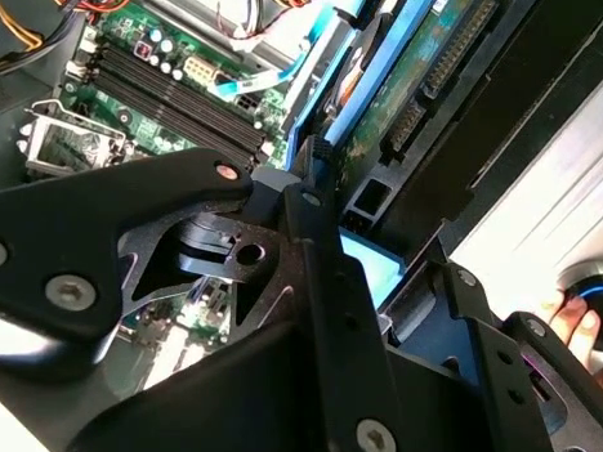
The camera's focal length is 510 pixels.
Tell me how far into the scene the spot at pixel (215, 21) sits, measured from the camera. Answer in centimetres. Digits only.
36.4
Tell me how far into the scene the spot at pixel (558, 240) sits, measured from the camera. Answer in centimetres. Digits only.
42.5
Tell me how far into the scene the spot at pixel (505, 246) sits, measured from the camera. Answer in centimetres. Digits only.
43.4
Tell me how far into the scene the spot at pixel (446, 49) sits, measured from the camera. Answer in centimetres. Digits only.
12.1
